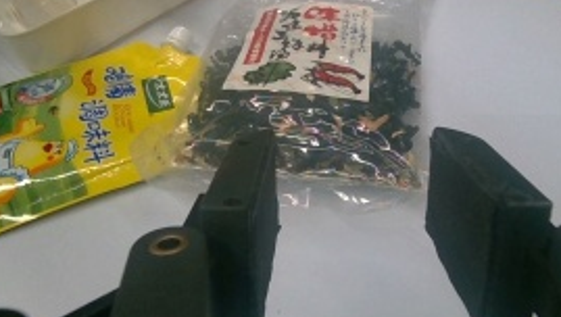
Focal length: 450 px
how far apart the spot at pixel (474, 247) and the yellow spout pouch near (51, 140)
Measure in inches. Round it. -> 12
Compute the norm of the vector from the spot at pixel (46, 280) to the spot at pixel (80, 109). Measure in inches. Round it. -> 5
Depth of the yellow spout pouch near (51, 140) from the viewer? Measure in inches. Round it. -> 13
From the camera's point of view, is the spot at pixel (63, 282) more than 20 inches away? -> no
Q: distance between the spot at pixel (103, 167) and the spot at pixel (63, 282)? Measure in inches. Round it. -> 3
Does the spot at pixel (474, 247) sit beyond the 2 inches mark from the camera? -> yes
